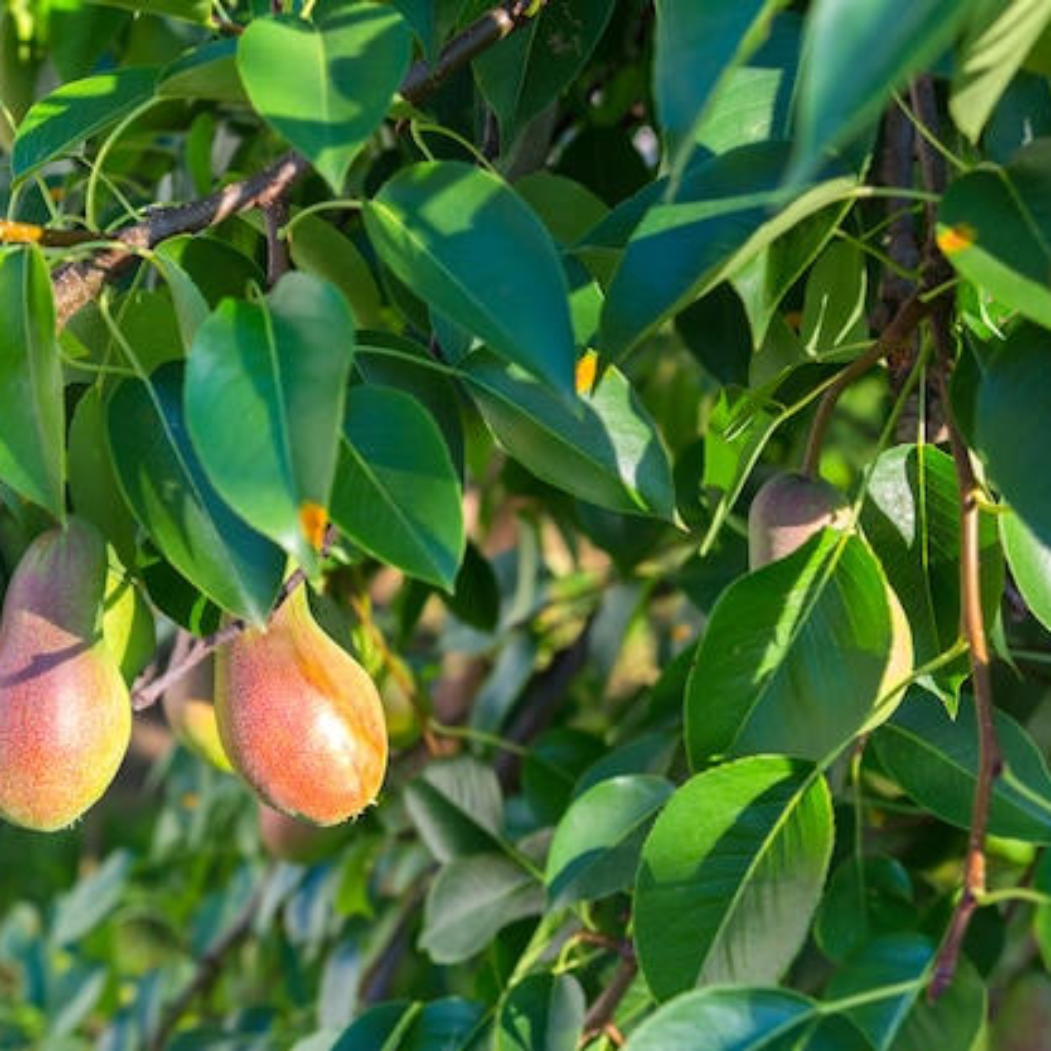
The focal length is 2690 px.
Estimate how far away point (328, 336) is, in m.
0.70
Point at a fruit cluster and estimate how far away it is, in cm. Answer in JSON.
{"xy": [84, 671], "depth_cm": 79.9}
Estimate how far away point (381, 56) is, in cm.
71.5
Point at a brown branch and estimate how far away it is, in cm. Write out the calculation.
Location: (979, 681)
Edge pixels: (943, 303), (953, 979)
Size in the image = sqrt((953 - 943)**2 + (979 - 303)**2) = 676 px
Physical size ~ 18.5 cm
Depth = focal length * physical size / size in the image = 2690 * 18.5 / 676 = 73.6 cm
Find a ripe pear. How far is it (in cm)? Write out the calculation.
Location: (51, 689)
Edge pixels: (36, 827), (69, 517)
Size in the image = sqrt((69 - 36)**2 + (827 - 517)**2) = 312 px
Physical size ~ 9.2 cm
Depth = focal length * physical size / size in the image = 2690 * 9.2 / 312 = 79.3 cm
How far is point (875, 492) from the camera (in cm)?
82.7
